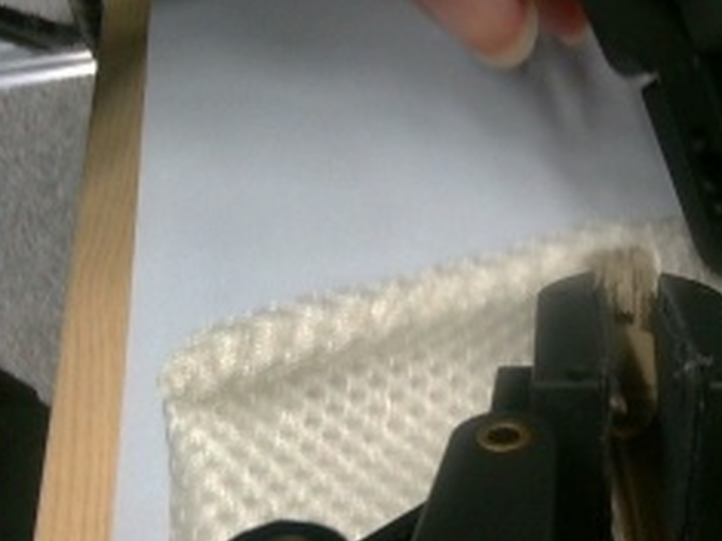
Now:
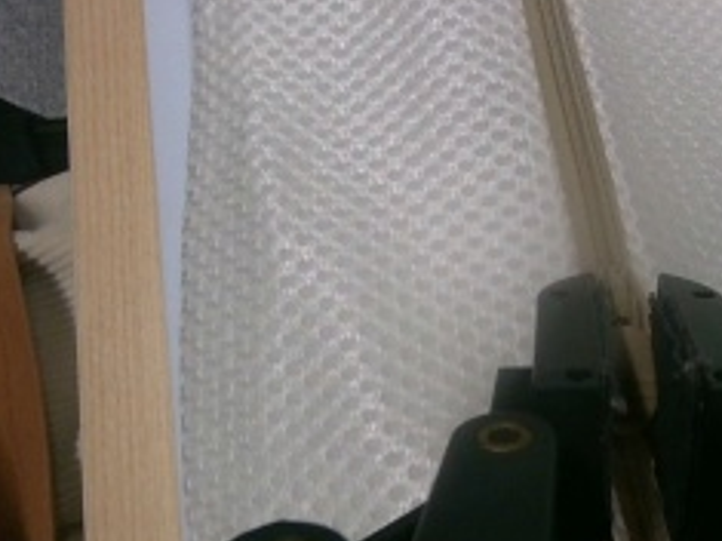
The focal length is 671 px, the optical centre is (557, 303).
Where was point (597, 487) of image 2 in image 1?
on the gripper
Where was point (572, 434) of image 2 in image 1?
on the gripper
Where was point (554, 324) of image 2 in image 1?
on the gripper
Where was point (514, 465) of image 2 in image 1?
on the gripper
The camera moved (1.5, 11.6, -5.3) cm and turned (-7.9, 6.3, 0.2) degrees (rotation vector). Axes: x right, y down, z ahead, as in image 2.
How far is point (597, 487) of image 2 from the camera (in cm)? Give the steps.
Same point in image 1: it moves with the camera, so can't triangulate
Estimated depth ≈ 7.7 cm
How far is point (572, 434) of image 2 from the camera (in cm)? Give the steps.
Same point in image 1: it moves with the camera, so can't triangulate
Estimated depth ≈ 7.6 cm
